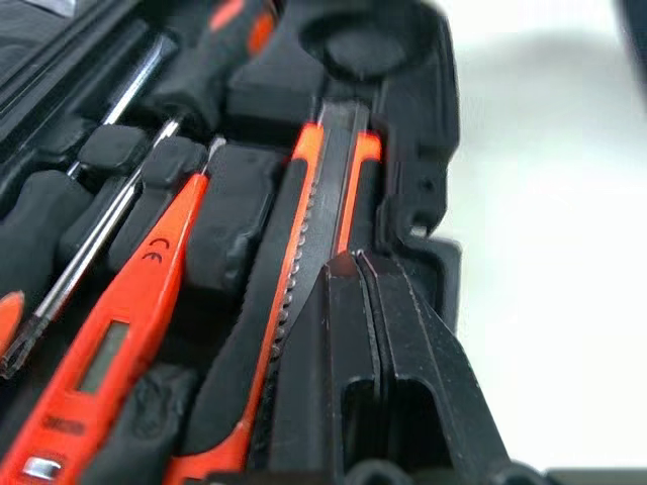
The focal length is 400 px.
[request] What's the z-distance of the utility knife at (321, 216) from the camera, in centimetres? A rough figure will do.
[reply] roughly 12 cm
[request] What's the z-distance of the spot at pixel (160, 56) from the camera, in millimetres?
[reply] roughly 162 mm
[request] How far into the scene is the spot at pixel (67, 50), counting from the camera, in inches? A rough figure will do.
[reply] roughly 6 in
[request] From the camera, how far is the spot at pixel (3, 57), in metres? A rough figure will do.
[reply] roughly 0.14 m
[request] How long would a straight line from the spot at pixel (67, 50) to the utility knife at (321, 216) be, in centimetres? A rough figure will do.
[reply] roughly 12 cm
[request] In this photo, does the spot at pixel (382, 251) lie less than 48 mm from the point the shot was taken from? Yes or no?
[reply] no
